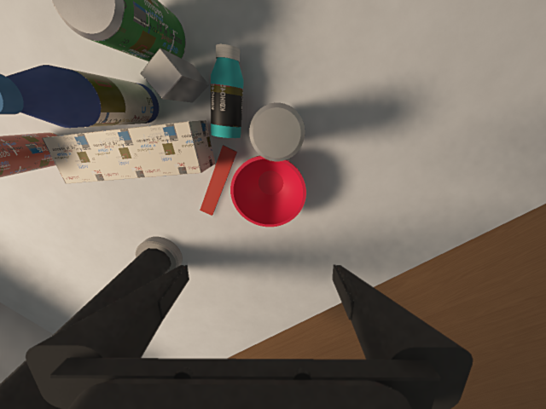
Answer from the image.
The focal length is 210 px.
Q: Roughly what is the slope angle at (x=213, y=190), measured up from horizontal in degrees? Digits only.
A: 0
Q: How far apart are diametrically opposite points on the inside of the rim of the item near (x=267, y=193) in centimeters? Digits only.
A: 10
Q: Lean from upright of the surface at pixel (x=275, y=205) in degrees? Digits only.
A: 42
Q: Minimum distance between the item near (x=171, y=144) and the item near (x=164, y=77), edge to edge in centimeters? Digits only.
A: 3
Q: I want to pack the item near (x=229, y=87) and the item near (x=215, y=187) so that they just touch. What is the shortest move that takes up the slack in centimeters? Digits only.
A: 2
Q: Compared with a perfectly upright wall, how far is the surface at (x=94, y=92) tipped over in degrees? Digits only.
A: 0
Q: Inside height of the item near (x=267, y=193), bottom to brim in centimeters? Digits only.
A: 5
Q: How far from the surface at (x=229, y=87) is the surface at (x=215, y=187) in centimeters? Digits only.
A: 16
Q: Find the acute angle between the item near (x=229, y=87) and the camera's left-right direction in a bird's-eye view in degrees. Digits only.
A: 83
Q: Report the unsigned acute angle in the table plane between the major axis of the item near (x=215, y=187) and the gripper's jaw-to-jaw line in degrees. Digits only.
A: 64
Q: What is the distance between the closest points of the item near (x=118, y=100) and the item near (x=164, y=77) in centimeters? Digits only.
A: 4
